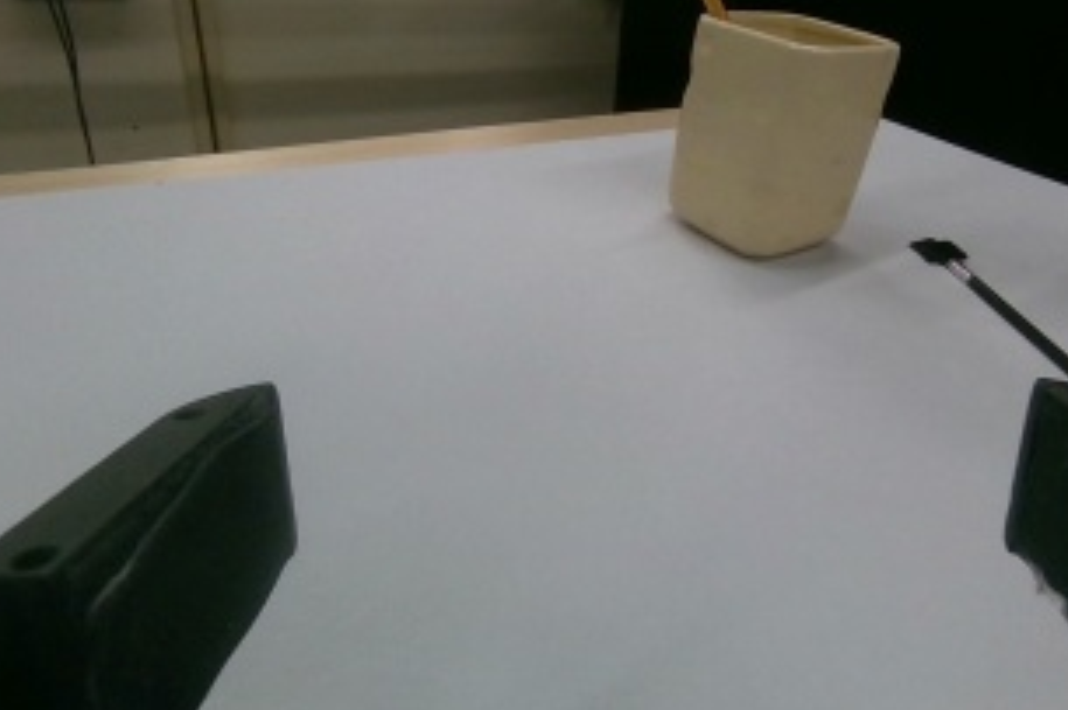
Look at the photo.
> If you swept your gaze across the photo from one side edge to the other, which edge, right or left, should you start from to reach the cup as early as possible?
Right
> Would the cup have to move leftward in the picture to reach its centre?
Yes
